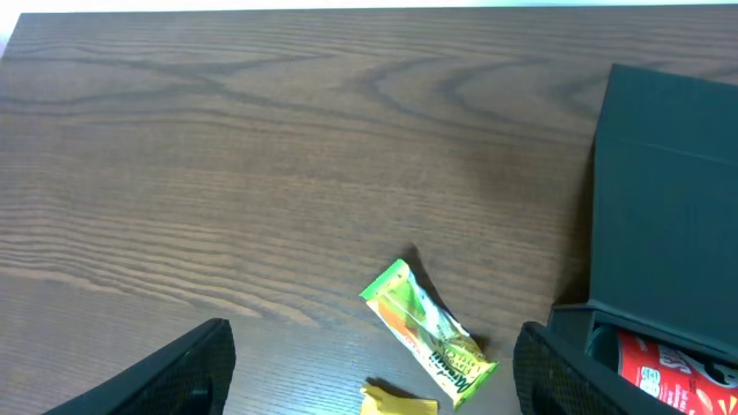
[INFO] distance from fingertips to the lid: 29.8 cm
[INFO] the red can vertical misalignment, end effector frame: 12.2 cm down
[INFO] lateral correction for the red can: Right
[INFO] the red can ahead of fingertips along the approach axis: 8.4 cm
